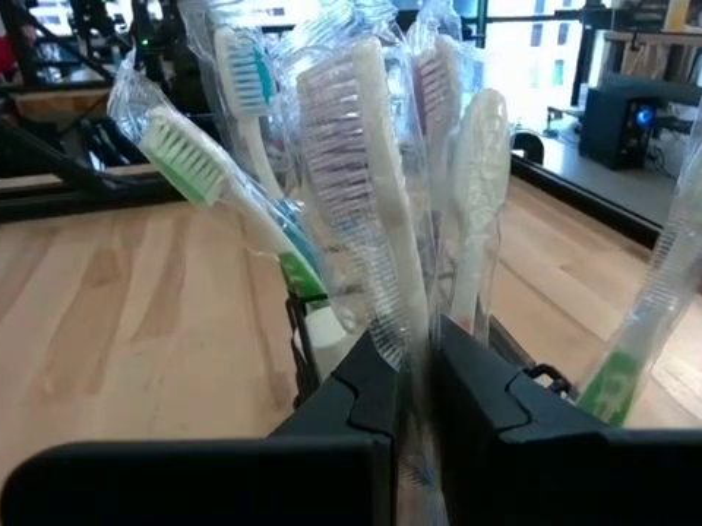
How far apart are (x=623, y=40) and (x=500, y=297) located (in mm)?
3739

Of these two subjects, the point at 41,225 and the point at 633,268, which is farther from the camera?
the point at 41,225

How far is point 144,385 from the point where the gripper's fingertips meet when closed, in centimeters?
24.1

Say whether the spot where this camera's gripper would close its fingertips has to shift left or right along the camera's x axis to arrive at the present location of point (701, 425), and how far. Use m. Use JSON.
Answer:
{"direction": "right", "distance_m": 0.170}

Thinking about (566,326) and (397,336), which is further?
(566,326)

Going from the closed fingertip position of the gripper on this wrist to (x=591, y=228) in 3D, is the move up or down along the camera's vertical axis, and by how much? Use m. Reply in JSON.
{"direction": "up", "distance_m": 0.052}

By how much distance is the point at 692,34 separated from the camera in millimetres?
2633

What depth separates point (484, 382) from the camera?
7.1 centimetres

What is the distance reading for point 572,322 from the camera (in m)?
0.328

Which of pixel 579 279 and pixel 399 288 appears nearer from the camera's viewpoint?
pixel 399 288

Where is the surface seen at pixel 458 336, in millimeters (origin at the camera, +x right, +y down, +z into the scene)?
(21, 14, 89)

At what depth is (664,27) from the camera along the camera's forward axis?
285.1cm

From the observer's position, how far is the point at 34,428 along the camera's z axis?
0.880ft

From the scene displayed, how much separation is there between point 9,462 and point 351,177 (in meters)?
0.265

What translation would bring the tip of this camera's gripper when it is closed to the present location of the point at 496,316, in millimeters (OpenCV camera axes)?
(89, 21, 230)

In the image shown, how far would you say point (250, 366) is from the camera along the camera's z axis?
0.307 metres

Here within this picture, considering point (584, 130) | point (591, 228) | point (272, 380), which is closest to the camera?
point (272, 380)

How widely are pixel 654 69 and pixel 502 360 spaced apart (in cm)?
397.6

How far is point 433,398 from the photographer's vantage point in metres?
0.087

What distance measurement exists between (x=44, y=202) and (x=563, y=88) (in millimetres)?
4800

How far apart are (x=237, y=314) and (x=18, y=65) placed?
1.666 metres

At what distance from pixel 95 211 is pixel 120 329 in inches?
10.44

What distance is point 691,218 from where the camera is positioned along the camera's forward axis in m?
0.099

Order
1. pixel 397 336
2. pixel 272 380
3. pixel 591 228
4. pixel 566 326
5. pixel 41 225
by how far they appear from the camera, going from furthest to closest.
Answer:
pixel 41 225 → pixel 591 228 → pixel 566 326 → pixel 272 380 → pixel 397 336

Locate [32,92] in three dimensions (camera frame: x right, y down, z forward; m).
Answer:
(-0.936, -0.502, 1.428)

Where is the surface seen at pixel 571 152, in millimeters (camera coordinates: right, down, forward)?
(1581, -792, 3313)

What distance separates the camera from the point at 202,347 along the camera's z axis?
326mm
